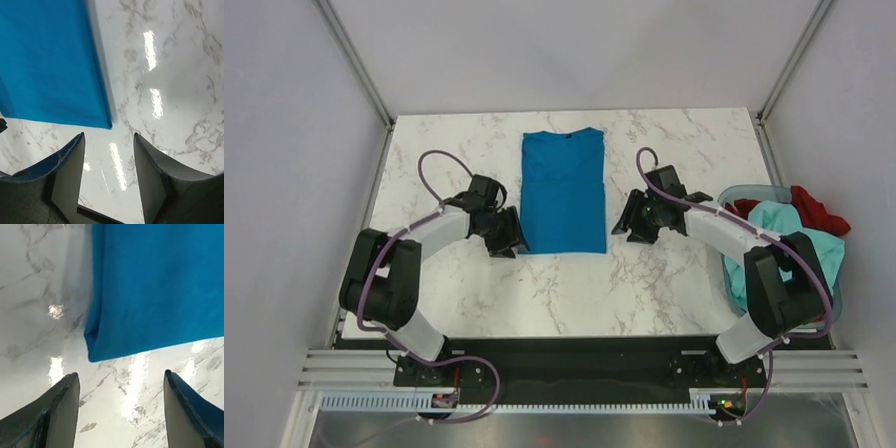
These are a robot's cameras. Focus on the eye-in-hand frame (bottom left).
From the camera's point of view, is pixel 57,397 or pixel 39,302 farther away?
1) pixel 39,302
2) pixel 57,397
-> 1
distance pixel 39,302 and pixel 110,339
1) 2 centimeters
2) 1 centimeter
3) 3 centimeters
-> 3
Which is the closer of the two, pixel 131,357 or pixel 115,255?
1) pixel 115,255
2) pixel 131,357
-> 1
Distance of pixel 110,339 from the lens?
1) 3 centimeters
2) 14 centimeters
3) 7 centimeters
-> 2
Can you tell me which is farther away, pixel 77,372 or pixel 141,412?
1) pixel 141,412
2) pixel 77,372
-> 1
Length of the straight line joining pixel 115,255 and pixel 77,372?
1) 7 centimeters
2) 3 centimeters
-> 1
